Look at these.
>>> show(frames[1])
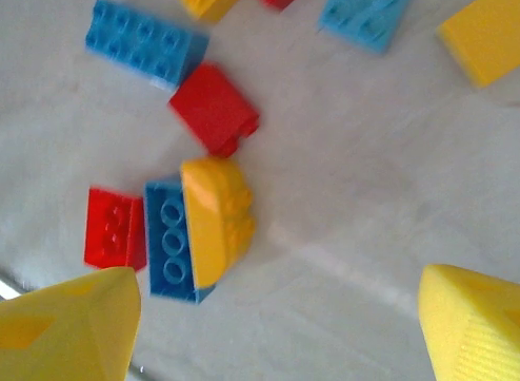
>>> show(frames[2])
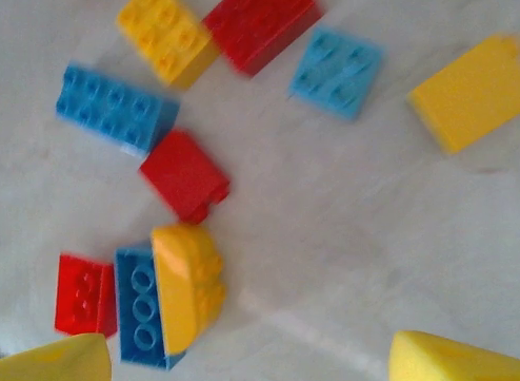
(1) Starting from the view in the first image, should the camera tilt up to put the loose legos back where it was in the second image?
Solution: yes
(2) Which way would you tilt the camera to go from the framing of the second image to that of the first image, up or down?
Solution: down
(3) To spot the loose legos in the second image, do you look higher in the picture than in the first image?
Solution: no
